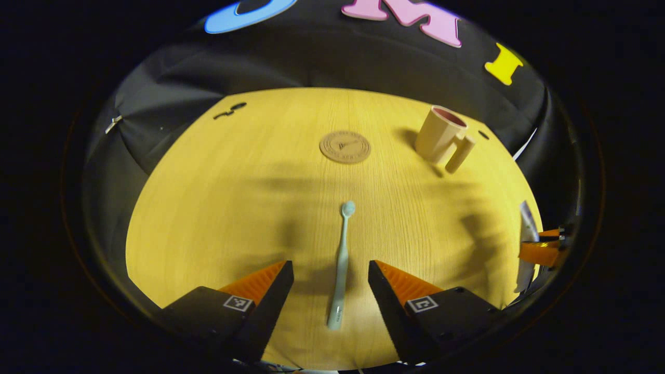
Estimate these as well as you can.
which one closer to camera, the spot at pixel (324, 200) or the spot at pixel (417, 116)?
The spot at pixel (324, 200), it seems.
Looking at this photo, what's the depth of the spot at pixel (335, 201)? Measure in centimetres.
20.9 cm from the camera.
Who's closer to the camera, the spot at pixel (267, 285) or the spot at pixel (335, 215)?
I'd say the spot at pixel (267, 285).
